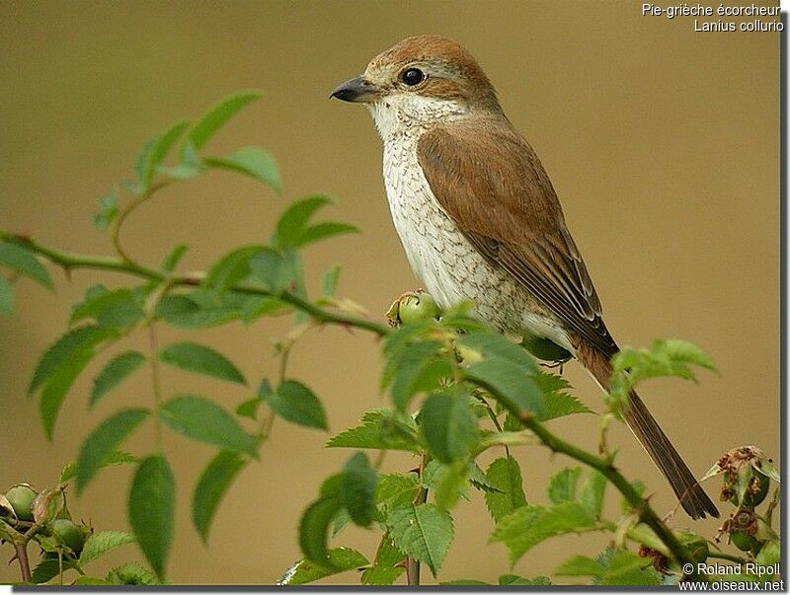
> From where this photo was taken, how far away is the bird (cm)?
46.8cm.
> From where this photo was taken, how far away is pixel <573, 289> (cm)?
46.2cm.
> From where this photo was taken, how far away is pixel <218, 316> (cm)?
26.7cm.
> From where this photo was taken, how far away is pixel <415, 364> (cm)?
26.4cm.
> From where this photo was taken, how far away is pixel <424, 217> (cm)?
47.4cm.
